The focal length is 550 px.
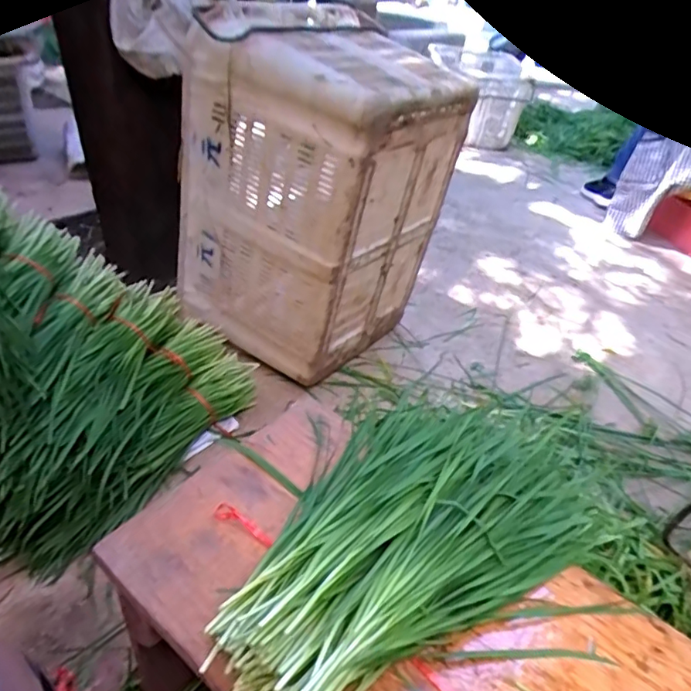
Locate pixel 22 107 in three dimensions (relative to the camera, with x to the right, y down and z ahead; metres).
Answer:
(-1.055, -0.775, 1.803)

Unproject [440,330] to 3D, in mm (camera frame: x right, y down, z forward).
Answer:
(226, -36, 1326)

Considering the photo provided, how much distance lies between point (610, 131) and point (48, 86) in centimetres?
223.6

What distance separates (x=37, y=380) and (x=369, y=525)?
589mm

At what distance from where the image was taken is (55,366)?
84.1 centimetres

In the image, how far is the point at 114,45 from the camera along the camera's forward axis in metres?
1.106

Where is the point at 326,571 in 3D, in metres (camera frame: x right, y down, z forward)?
(-0.015, 0.173, 0.425)

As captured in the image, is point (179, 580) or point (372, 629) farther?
point (179, 580)

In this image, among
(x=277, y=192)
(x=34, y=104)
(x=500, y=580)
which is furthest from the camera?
(x=34, y=104)

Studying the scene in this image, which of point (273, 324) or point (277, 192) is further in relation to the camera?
point (273, 324)

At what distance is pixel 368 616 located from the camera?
0.410 m

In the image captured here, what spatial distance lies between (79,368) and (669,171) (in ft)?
5.485

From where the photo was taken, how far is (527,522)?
53.6 centimetres

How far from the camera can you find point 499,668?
17.68 inches

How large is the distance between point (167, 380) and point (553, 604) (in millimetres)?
692

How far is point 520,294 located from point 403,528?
113.2 centimetres

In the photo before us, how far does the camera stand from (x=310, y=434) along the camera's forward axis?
2.082ft

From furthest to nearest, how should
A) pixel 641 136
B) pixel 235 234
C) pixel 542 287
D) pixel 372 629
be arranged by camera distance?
pixel 641 136 > pixel 542 287 > pixel 235 234 > pixel 372 629

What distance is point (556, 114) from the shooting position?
2437 millimetres

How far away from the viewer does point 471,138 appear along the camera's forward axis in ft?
7.784

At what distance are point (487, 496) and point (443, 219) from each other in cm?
134.8

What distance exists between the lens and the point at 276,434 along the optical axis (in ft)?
2.077

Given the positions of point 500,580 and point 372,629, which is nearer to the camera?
point 372,629
